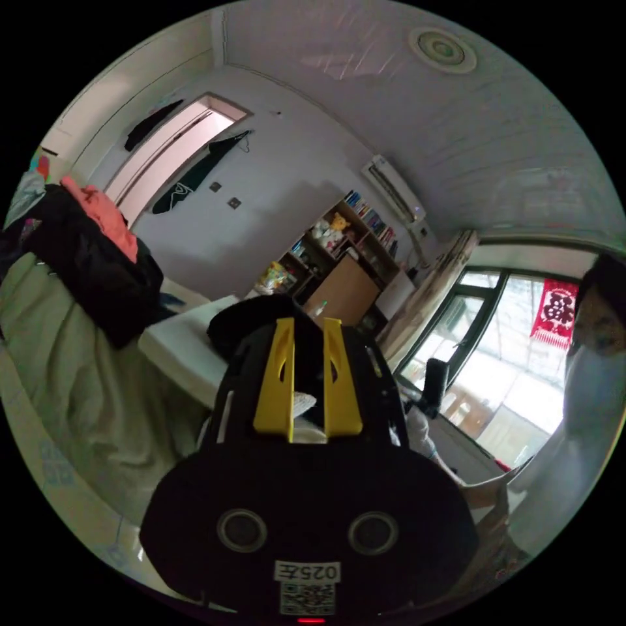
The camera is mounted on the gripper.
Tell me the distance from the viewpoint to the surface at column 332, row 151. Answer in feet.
about 5.7 feet
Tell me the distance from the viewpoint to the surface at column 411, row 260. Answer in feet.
about 7.6 feet
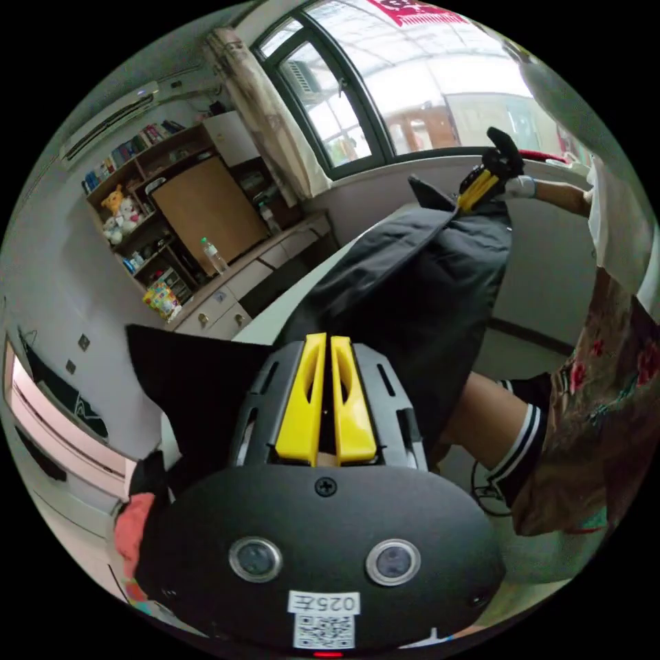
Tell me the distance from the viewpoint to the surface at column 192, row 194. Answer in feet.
about 3.1 feet
